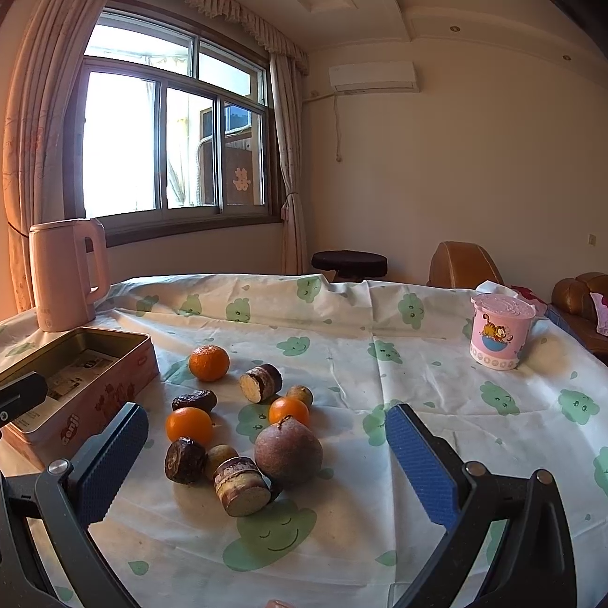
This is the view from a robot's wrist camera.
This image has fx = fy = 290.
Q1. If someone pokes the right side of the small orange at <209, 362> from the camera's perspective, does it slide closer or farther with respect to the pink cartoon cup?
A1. Farther

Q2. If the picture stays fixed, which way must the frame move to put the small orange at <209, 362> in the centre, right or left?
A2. Left

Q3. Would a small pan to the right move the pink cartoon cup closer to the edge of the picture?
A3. No

